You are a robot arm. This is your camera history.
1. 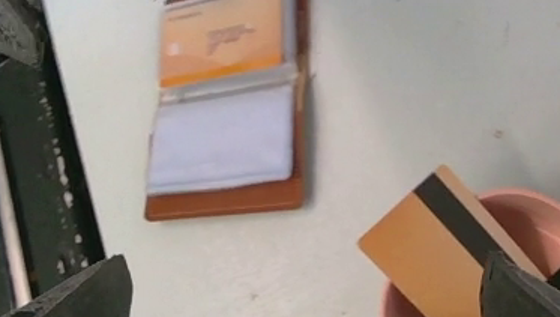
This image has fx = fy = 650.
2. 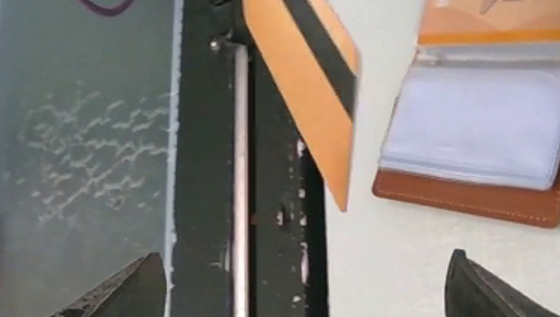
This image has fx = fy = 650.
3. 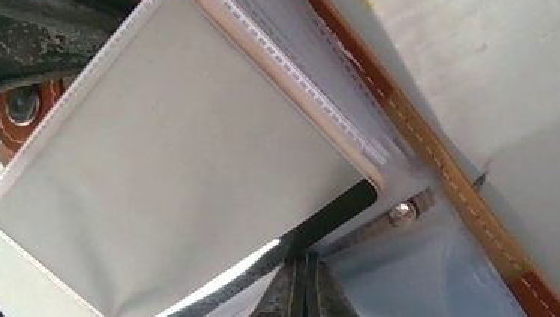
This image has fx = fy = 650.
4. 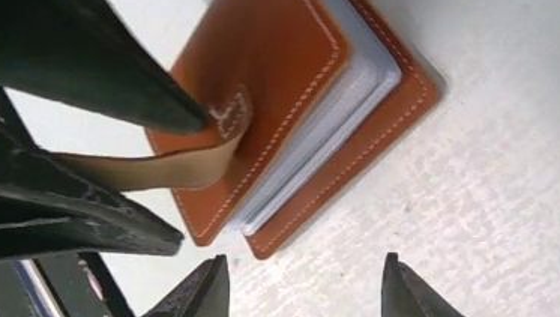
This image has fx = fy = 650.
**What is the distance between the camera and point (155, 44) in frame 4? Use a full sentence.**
The estimated depth of point (155, 44) in frame 4 from the camera is 28.2 cm.

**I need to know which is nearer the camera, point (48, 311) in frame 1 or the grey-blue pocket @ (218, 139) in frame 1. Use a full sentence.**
When point (48, 311) in frame 1 and the grey-blue pocket @ (218, 139) in frame 1 are compared by distance to the camera, the closer is point (48, 311) in frame 1.

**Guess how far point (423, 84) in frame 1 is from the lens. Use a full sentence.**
Point (423, 84) in frame 1 lies at roughly 36.3 cm from the camera.

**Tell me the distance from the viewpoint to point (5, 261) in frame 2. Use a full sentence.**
The range from the camera to point (5, 261) in frame 2 is 62.6 cm.

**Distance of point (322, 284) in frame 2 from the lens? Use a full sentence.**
As far as I can tell, point (322, 284) in frame 2 is 37.5 cm from the camera.

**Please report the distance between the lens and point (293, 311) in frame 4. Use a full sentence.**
Point (293, 311) in frame 4 lies at roughly 26.3 cm from the camera.

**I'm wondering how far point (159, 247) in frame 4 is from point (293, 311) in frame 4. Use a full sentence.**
The estimated distance from point (159, 247) in frame 4 to point (293, 311) in frame 4 is 8.3 cm.

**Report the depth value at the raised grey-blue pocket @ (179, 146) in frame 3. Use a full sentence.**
The distance from the camera to the raised grey-blue pocket @ (179, 146) in frame 3 is 13.4 cm.

